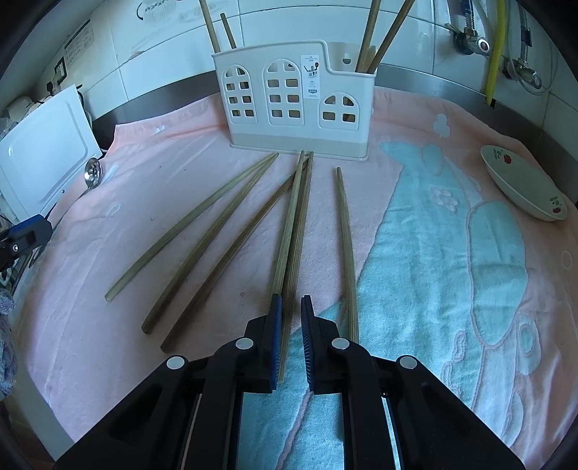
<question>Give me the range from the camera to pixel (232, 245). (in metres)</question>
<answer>Around 0.170 metres.</answer>
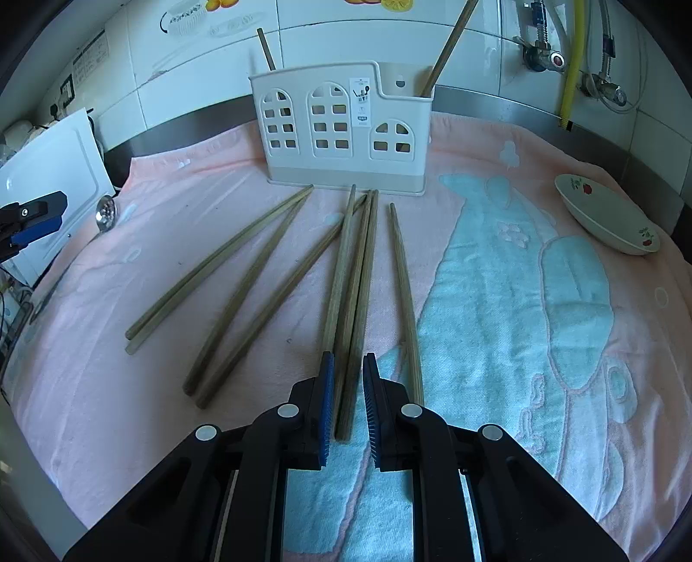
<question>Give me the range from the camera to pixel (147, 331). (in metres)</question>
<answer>Around 0.161 metres.</answer>
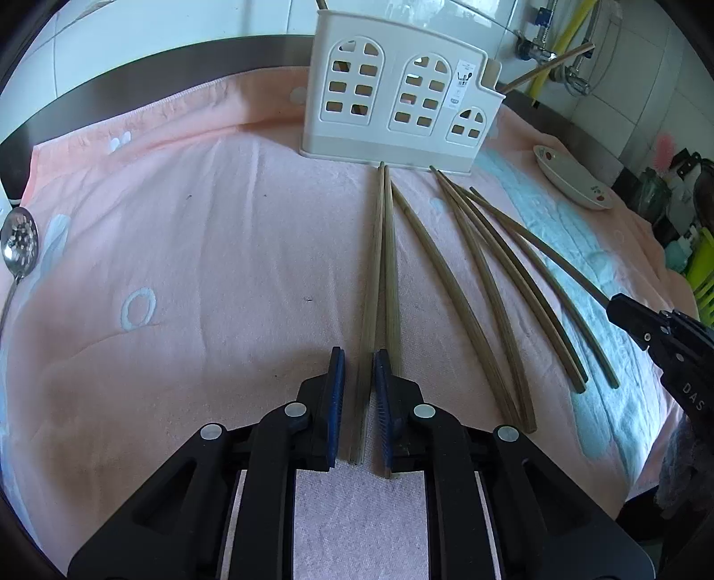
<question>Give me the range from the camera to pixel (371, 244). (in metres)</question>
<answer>Around 0.177 metres.</answer>
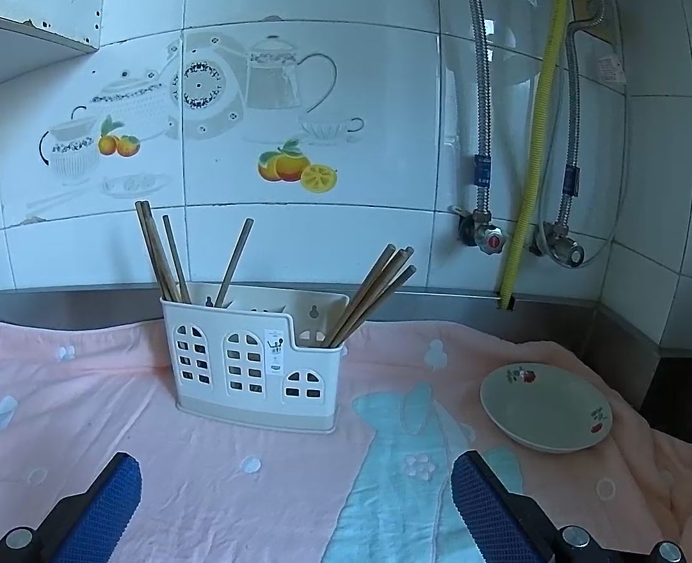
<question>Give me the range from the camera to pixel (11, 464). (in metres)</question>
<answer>Around 0.279 metres.</answer>
